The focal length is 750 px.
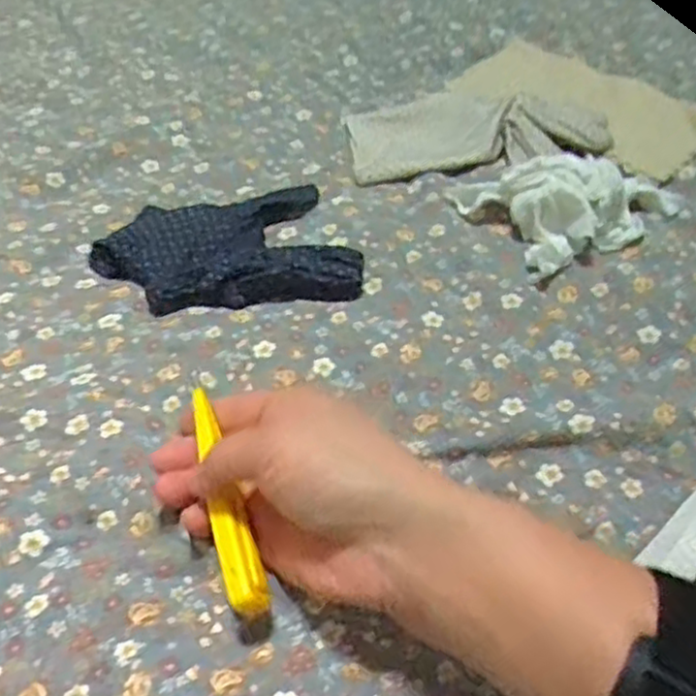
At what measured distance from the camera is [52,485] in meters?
0.352

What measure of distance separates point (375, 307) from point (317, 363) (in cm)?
5.2

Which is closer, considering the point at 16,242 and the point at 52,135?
the point at 16,242

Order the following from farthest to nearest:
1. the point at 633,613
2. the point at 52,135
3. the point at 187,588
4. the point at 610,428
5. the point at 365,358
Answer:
the point at 52,135 > the point at 365,358 > the point at 610,428 > the point at 187,588 > the point at 633,613

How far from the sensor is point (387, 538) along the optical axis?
0.882 feet

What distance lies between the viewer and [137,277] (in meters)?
0.444

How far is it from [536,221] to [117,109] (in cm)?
34.9

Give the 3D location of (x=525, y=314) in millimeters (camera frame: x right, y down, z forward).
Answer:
(99, -19, 418)

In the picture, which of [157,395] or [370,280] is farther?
[370,280]

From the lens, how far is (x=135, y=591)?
12.72 inches

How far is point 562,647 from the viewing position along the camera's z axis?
0.797ft

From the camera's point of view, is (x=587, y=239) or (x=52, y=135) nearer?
(x=587, y=239)

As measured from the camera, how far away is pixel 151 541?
1.110ft

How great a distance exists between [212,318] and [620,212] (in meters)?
0.251

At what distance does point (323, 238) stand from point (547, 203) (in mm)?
137

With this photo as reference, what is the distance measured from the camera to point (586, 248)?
1.453ft

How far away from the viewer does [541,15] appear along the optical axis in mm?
629

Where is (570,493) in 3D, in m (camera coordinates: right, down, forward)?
(0.109, 0.071, 0.365)

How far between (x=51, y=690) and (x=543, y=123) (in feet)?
1.423

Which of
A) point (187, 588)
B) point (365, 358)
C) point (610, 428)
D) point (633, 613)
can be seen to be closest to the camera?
point (633, 613)

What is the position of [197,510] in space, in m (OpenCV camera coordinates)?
(-0.063, 0.068, 0.316)

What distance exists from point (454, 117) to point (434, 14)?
0.601 feet

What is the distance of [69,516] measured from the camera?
346 mm
